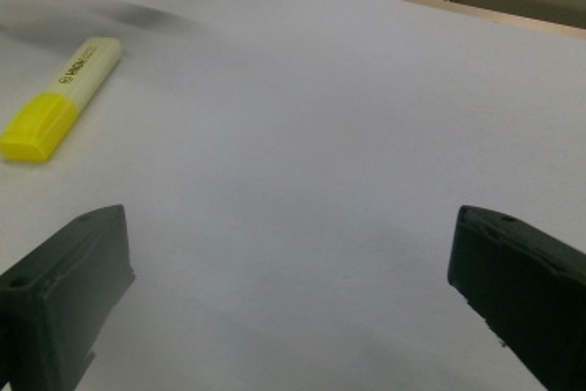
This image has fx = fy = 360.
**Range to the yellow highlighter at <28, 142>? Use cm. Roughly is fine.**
17 centimetres

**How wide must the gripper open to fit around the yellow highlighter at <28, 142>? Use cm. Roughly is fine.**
2 centimetres

